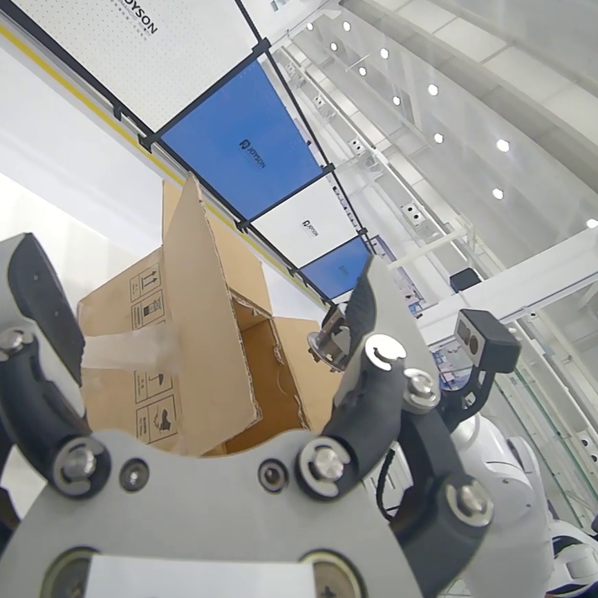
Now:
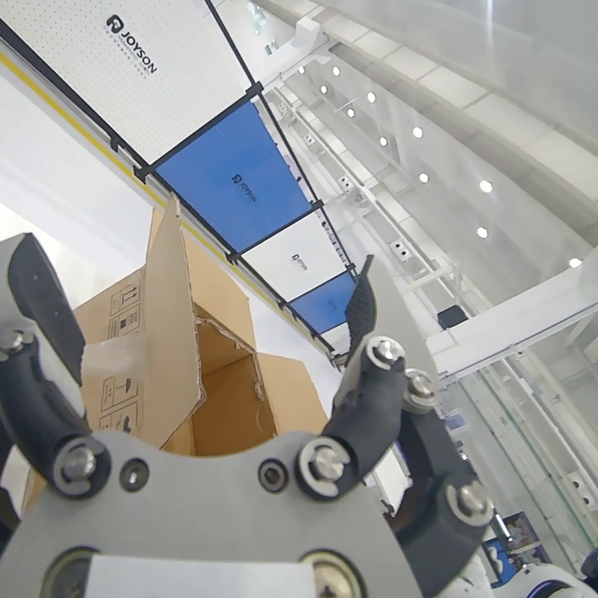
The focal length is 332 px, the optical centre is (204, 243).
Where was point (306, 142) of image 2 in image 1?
[316, 104]
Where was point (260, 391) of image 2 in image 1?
[279, 355]
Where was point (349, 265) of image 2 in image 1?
[361, 229]
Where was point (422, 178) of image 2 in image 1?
[437, 138]
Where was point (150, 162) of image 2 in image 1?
[155, 130]
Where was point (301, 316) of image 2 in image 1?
[312, 282]
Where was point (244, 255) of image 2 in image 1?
[254, 222]
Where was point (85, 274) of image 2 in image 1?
[98, 247]
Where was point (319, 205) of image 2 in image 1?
[330, 169]
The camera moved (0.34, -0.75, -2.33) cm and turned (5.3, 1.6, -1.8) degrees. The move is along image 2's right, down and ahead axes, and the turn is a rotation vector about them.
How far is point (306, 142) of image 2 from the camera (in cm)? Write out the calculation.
Match in image 1: (316, 104)
Lens distortion: small
Without the rotation = (316, 104) rotated by (-5.3, -1.6, 1.8) degrees = (306, 143)
Parallax in y = 143 − 142 = 1 px, too small to triangulate
Depth ≈ 949.0 cm
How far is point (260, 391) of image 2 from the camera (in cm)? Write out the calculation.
Match in image 1: (279, 355)
Lens distortion: small
Without the rotation = (279, 355) rotated by (-5.3, -1.6, 1.8) degrees = (268, 392)
Parallax in x = 268 − 260 = 8 px, too small to triangulate
Depth ≈ 55.4 cm
